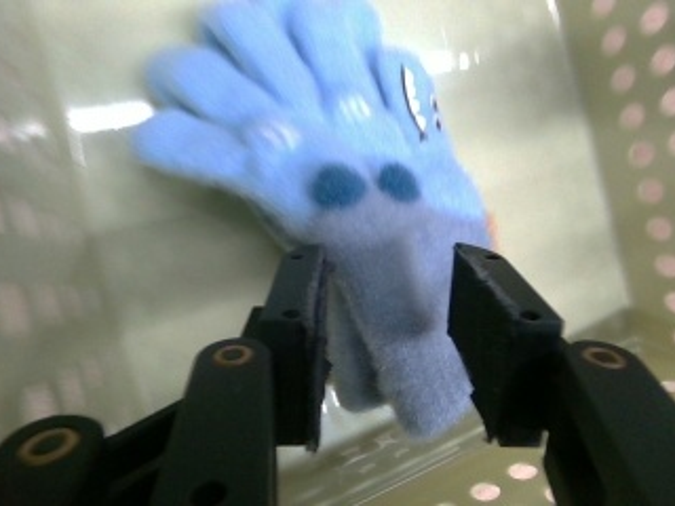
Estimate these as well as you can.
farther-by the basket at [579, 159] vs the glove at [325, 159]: 0.088 meters
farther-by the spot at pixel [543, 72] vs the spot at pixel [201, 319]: 0.045 meters
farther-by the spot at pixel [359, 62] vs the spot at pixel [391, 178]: 0.023 meters
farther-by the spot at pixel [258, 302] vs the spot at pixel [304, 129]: 0.039 meters
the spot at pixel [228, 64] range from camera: 0.119 meters
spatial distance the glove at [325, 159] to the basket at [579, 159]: 0.138 meters
